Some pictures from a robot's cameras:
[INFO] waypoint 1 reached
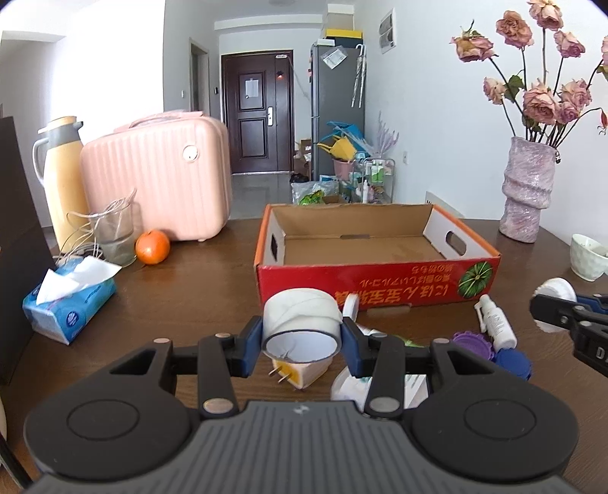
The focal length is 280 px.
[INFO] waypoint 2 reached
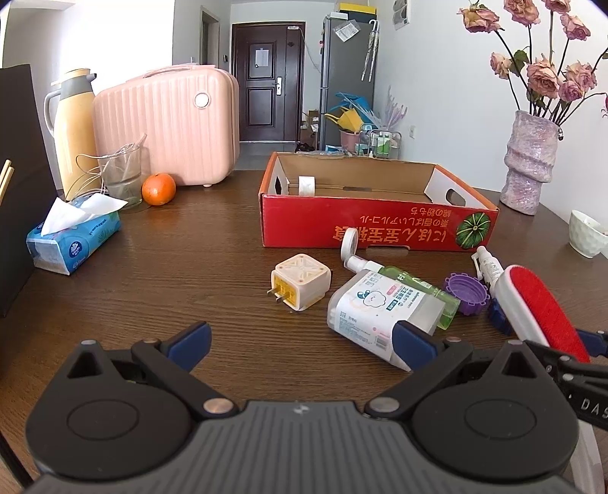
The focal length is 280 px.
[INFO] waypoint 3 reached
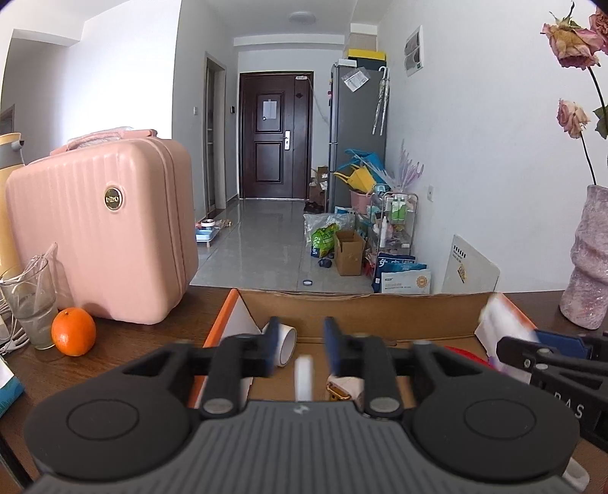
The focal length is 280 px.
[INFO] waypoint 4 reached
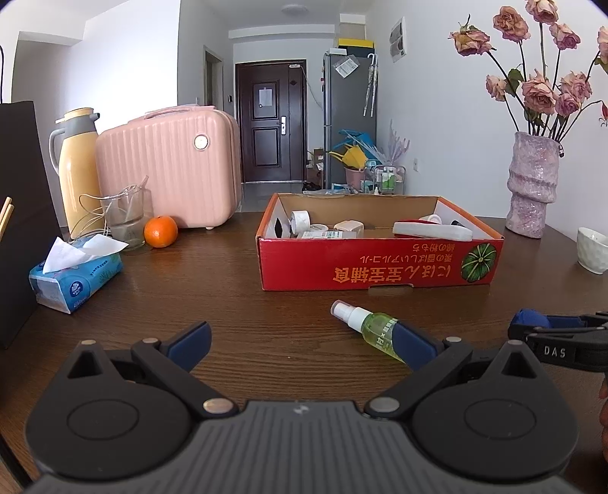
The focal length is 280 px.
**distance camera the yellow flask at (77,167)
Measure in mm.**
475

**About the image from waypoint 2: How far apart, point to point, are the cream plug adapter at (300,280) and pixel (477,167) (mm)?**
1176

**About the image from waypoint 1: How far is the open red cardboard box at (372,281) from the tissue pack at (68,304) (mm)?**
393

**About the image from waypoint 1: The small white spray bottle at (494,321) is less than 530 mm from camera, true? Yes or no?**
Yes.

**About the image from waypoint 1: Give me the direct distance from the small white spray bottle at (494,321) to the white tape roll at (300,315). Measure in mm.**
279

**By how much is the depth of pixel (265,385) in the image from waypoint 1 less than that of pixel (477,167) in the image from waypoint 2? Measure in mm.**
790

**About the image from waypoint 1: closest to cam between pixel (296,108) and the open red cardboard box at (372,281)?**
open red cardboard box at (372,281)

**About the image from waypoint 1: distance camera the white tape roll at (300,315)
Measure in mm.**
134

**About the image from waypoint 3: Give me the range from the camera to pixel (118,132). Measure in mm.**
308

